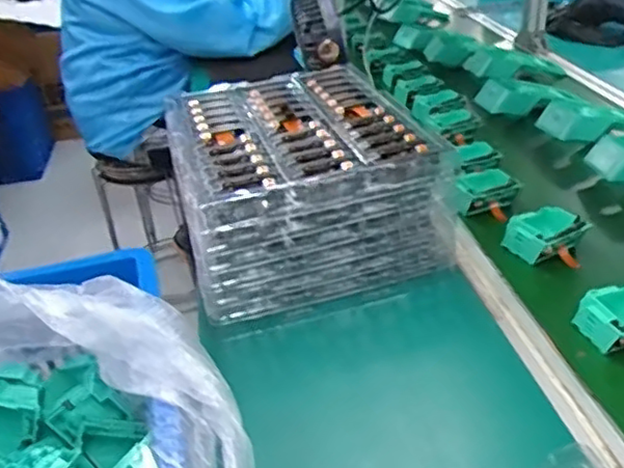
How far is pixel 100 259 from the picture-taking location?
73.7 cm

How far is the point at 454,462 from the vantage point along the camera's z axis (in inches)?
19.91

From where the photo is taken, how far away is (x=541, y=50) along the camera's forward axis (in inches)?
59.40

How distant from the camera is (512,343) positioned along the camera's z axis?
24.51 inches

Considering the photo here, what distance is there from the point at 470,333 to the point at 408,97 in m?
0.680

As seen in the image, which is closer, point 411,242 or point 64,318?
point 64,318

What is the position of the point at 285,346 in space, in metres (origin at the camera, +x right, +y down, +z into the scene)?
(-0.028, 0.119, 0.696)

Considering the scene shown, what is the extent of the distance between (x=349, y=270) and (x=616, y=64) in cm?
110.0

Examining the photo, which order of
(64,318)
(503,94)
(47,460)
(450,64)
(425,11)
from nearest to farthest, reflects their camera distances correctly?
(47,460) → (64,318) → (503,94) → (450,64) → (425,11)

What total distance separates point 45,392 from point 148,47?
1.044 meters

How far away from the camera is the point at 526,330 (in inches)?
25.23

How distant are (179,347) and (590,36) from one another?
1360 millimetres

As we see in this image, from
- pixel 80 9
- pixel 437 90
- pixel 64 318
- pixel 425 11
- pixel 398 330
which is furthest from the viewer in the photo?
pixel 425 11

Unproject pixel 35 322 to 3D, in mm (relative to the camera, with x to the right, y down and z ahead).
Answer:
(-273, 89, 670)

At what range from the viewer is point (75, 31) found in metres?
1.592

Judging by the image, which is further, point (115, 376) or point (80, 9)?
point (80, 9)

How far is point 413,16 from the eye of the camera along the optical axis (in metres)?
1.740

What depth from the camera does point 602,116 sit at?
3.446 ft

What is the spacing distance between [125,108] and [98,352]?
1.174 m

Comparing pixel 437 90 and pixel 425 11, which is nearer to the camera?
pixel 437 90

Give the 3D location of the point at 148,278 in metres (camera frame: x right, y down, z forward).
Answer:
(-0.188, 0.053, 0.775)

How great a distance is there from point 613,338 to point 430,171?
243 mm

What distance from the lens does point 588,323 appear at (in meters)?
0.616
